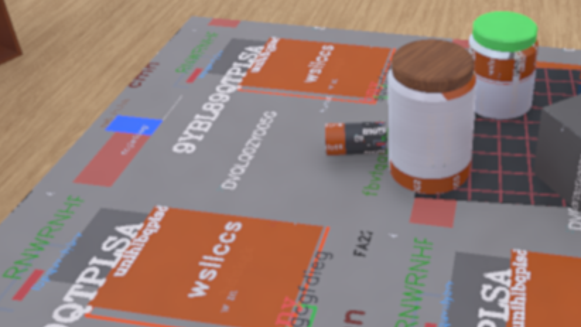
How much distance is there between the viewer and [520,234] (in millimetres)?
619

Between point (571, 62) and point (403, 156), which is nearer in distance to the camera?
point (403, 156)

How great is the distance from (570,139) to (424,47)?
156 mm

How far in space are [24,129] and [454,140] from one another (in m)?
1.692

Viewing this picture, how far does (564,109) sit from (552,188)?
0.082 m

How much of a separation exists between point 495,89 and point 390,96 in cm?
15.7

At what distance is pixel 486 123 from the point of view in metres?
0.751

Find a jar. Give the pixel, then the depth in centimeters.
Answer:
[431,115], 60.8 centimeters

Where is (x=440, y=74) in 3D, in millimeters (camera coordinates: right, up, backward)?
(128, 76, -595)

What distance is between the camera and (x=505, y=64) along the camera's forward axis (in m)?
0.703

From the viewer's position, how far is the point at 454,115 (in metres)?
0.610

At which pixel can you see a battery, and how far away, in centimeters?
(355, 138), 71.1 centimeters

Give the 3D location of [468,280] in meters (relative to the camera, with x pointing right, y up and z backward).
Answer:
(0.148, -0.099, -0.585)

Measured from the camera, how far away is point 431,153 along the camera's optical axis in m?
0.634

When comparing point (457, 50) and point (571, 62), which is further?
point (571, 62)

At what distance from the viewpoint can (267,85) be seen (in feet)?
2.795

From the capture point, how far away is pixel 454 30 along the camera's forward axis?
234.1 cm

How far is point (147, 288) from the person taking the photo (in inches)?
24.47
